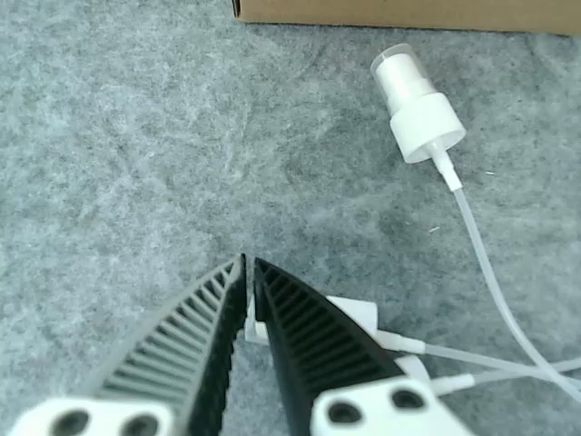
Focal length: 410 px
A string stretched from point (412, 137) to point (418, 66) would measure 3 centimeters.
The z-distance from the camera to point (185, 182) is 18 centimeters.
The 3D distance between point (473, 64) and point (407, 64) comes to 4 centimeters.
